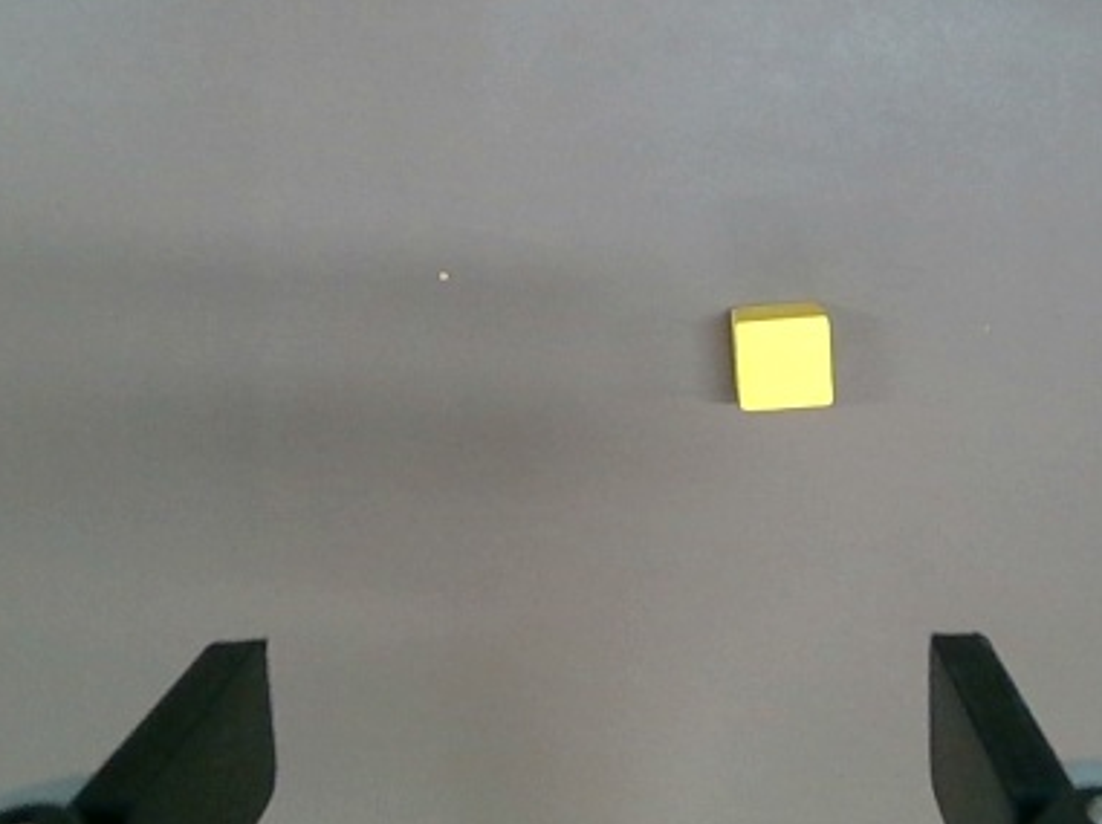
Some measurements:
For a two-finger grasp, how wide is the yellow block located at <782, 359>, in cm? ~5.4 centimeters
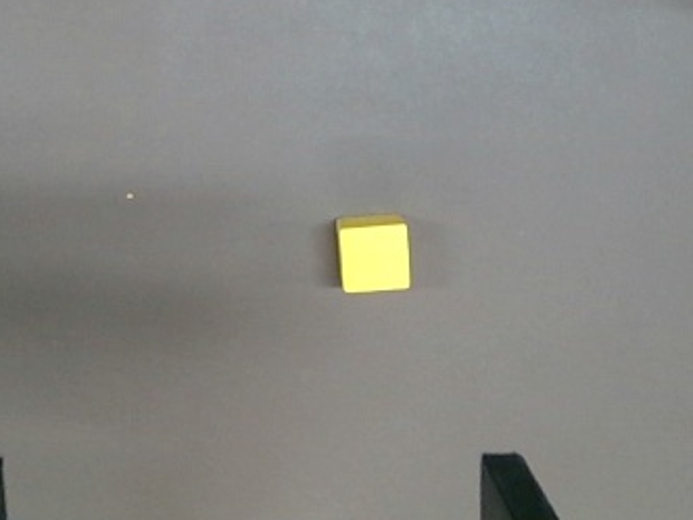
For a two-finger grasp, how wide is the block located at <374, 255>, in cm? ~5.5 centimeters
